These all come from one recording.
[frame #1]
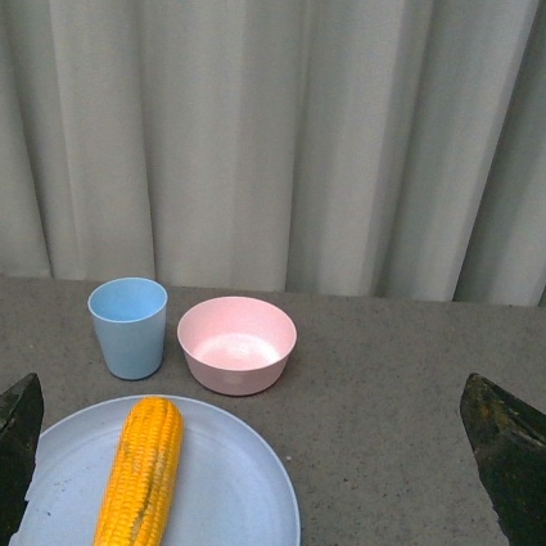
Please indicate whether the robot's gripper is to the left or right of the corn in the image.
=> right
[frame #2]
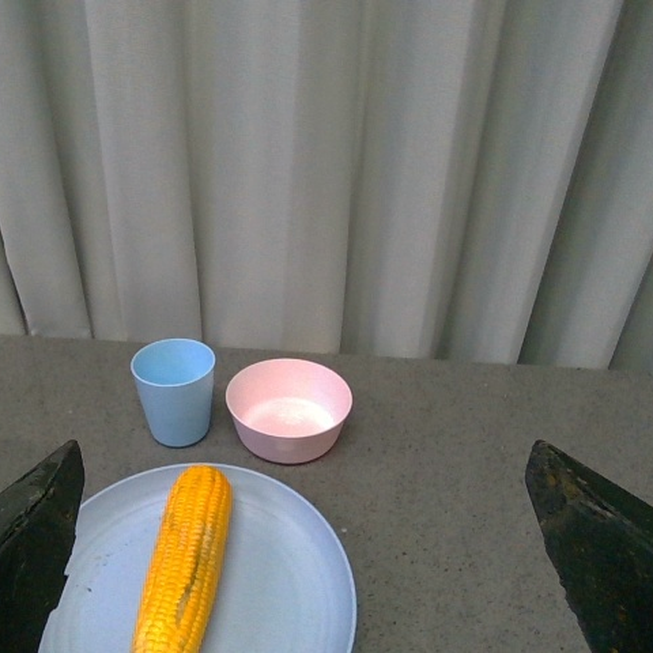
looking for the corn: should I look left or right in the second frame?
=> left
